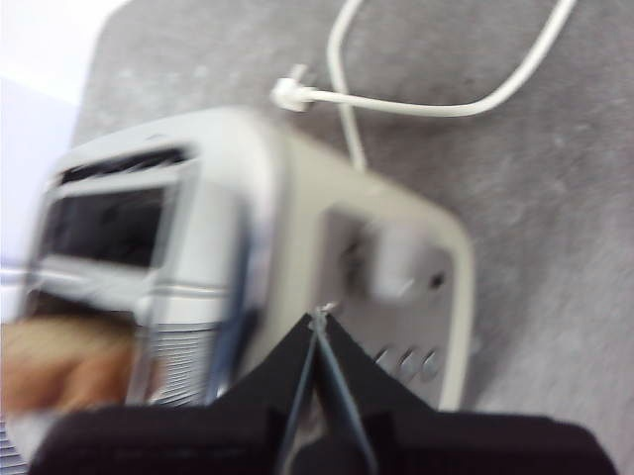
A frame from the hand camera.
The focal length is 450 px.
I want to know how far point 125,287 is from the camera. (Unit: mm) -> 192
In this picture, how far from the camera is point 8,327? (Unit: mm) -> 195
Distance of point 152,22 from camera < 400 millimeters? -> no
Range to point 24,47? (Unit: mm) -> 818
